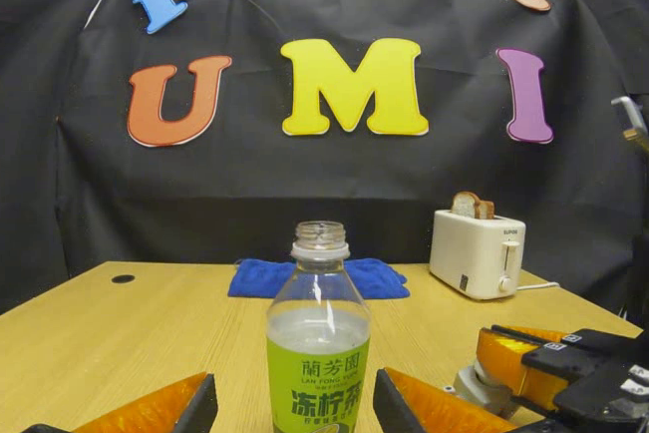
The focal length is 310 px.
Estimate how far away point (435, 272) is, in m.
0.591
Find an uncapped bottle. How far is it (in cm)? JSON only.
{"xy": [316, 351], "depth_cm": 14.5}
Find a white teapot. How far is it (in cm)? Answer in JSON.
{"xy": [473, 384], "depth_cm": 19.6}
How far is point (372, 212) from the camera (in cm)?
66.0
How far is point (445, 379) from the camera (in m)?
0.271
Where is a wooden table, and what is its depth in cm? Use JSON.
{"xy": [103, 341], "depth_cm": 34.4}
